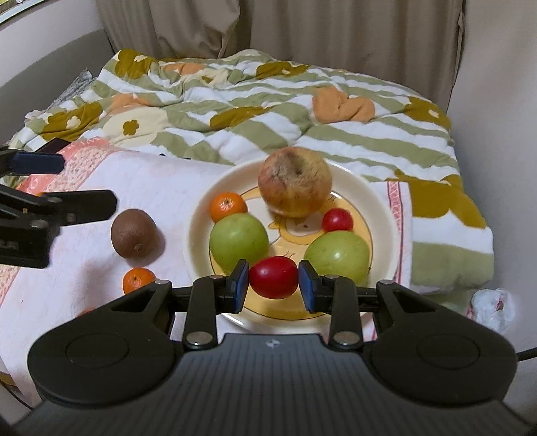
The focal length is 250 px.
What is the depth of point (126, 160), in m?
0.36
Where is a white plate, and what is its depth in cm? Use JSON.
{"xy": [353, 189], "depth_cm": 26.6}
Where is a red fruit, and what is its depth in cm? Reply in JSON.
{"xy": [275, 276], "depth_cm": 13.9}
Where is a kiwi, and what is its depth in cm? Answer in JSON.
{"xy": [135, 235], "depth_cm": 22.1}
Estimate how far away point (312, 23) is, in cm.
100.6
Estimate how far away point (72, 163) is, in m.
0.37
